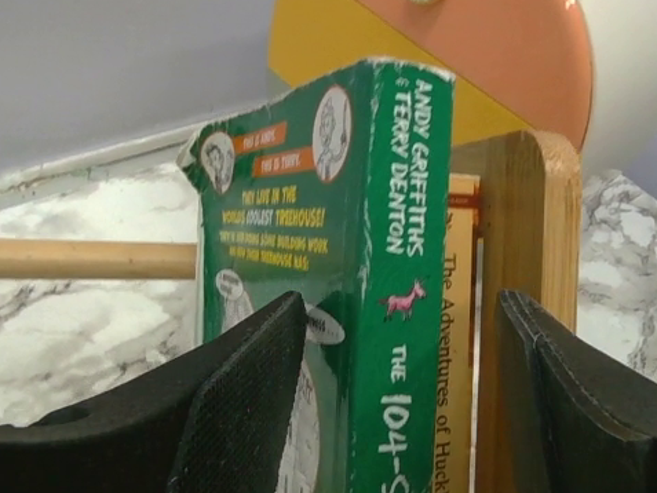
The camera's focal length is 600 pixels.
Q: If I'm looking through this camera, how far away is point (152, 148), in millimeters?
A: 486mm
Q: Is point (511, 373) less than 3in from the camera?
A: No
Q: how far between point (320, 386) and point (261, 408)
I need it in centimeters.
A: 3.0cm
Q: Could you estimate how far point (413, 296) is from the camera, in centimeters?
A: 13.2cm
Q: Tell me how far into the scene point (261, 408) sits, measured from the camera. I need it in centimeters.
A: 11.5cm
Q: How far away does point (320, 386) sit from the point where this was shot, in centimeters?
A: 14.4cm
